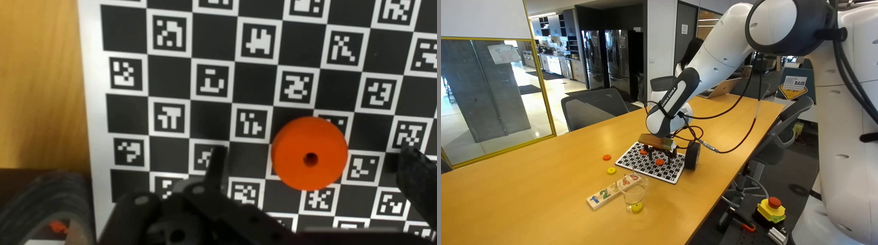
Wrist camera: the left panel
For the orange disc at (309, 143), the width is 3.7 cm.
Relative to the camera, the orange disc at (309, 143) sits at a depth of 14.9 cm.
